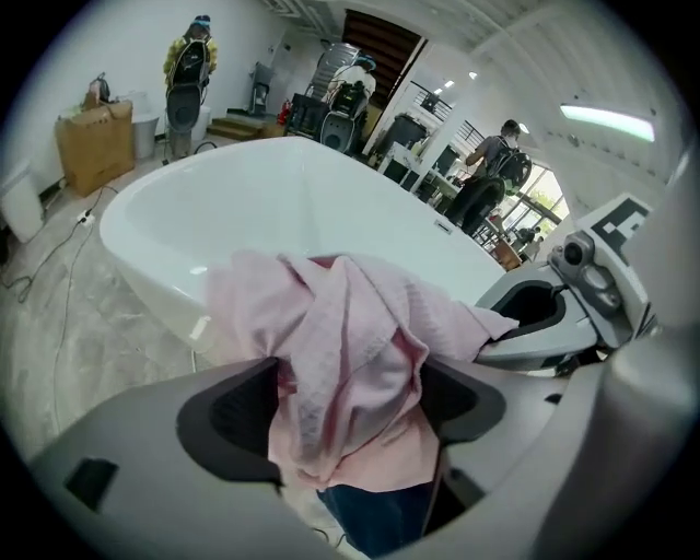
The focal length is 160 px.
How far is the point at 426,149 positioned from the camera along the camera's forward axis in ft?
6.699

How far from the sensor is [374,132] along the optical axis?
7.022 feet

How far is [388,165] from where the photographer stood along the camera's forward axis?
6.461ft

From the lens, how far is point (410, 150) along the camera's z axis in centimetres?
204.4

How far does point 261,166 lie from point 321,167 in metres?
0.316

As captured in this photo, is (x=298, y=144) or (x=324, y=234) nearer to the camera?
(x=298, y=144)

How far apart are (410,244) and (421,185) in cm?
249.3

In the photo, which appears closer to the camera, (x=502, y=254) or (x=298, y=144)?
(x=298, y=144)

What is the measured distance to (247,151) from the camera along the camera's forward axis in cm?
27.9

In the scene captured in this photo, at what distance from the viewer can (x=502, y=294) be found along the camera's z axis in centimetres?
11.7

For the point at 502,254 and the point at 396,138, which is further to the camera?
the point at 502,254

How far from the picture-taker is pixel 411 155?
1836mm

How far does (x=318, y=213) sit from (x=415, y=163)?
203.5 centimetres

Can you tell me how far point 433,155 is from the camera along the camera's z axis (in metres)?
2.063

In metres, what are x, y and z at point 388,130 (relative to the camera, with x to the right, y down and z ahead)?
(0.629, -2.475, 2.161)

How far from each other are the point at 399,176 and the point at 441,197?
43.87 inches

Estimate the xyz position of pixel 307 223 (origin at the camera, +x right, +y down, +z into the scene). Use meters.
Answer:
(-0.190, -0.245, 0.695)

